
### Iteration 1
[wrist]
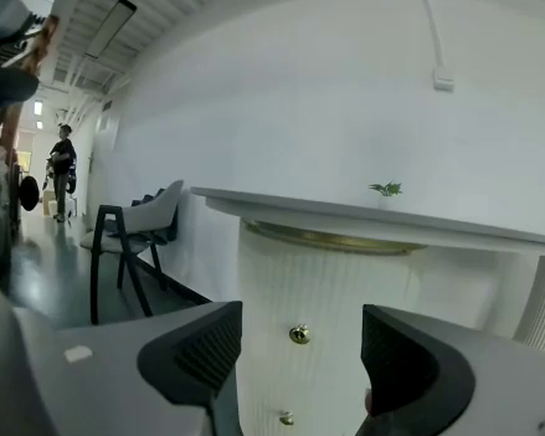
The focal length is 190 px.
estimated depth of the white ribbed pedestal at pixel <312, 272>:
8.3 in
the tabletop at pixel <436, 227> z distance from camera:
4.6 in

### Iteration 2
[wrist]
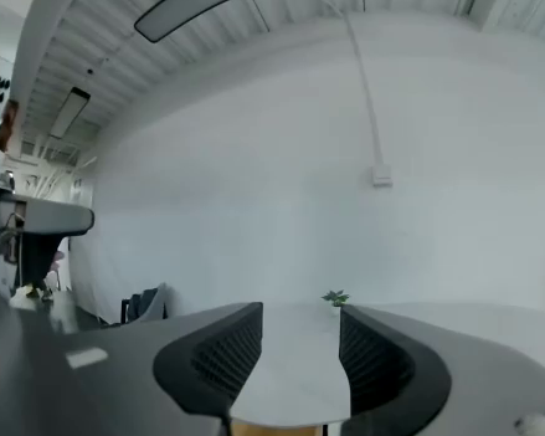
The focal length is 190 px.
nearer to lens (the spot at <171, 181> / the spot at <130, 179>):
the spot at <171, 181>
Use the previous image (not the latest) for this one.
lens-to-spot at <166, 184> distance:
47.6 in
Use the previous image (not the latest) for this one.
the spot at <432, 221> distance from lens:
4.4 in
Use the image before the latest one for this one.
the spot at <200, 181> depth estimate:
41.0 in
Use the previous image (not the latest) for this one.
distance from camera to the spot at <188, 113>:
43.8 in
